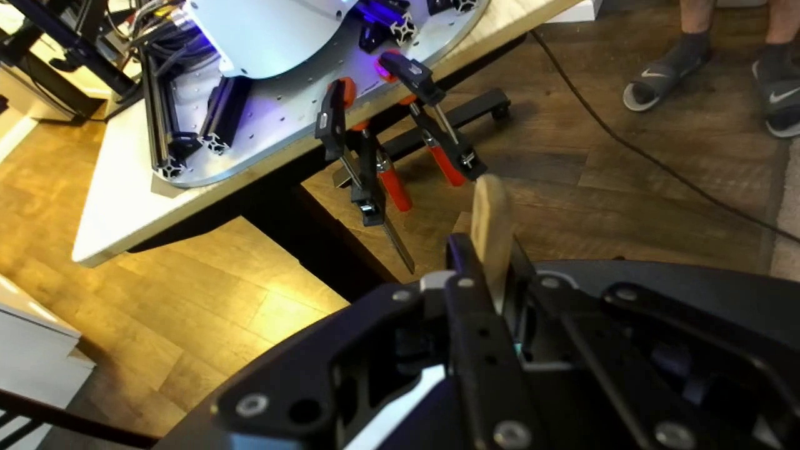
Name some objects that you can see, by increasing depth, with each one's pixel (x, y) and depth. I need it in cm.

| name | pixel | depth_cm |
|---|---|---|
| round metal plate | [279, 111] | 49.6 |
| black slide sandal | [661, 77] | 135.4 |

